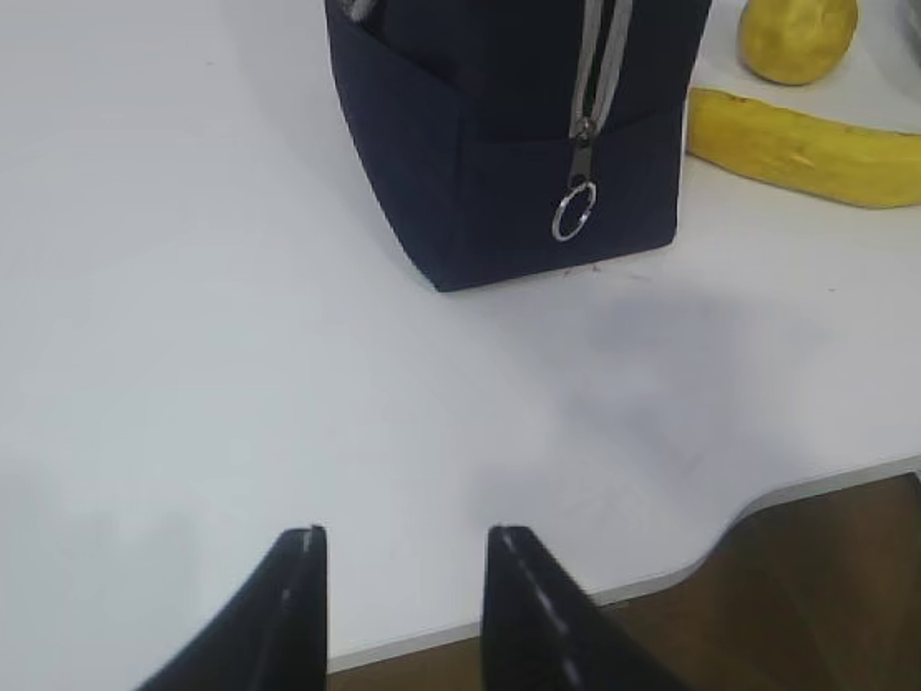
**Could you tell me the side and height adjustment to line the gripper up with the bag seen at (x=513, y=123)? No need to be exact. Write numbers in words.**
Forty-nine millimetres to the right; forty-nine millimetres up.

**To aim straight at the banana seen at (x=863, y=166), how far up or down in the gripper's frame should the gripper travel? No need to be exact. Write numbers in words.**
Twenty millimetres up.

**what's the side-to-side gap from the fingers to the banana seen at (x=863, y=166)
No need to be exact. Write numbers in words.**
Two hundred forty-seven millimetres to the right.

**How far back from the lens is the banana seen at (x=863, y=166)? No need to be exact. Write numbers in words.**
Four hundred thirty-eight millimetres.

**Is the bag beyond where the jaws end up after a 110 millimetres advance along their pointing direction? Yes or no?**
Yes.

